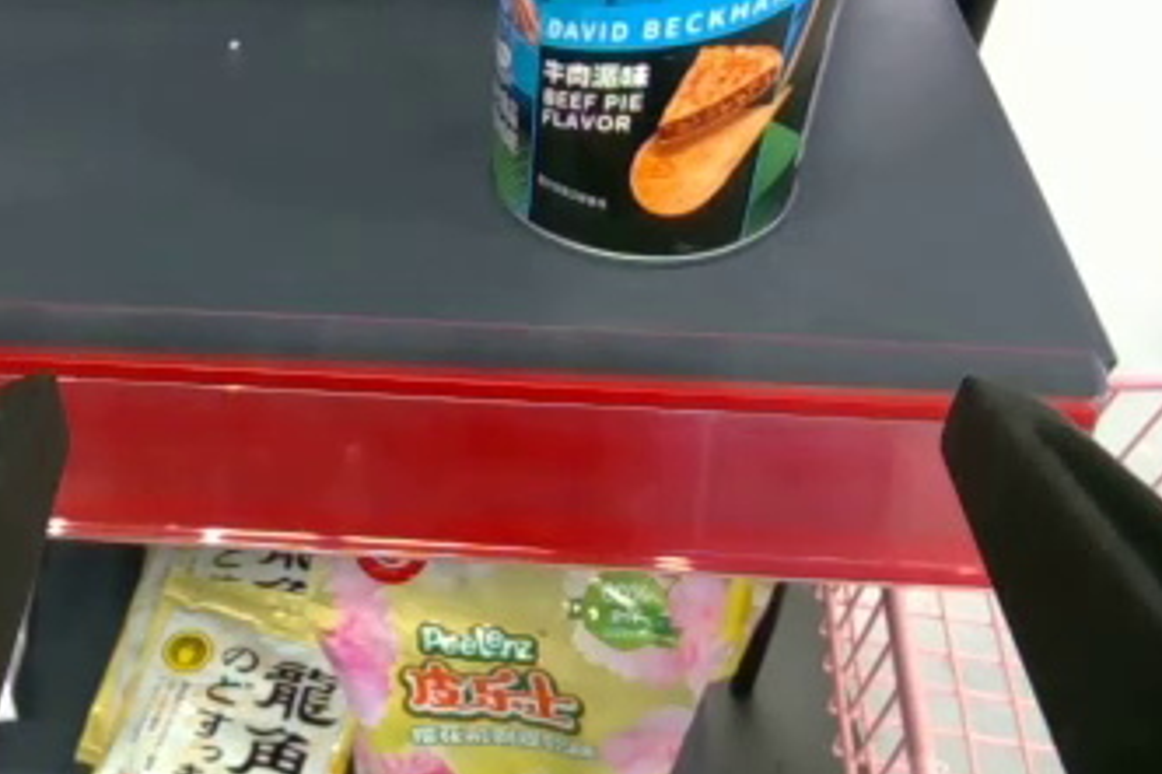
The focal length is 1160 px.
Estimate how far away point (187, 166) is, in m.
0.262
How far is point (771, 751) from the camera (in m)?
1.068
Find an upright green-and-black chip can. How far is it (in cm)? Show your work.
Position in the image: (673, 33)
Edge pixels: (498, 35), (827, 43)
Size in the image = √((827 − 498)² + (43 − 35)²) = 329 px
Physical size ≈ 5.9 cm
Distance from the camera = focal length × physical size / size in the image = 1160 × 5.9 / 329 = 20.8 cm
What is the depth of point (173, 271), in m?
0.235
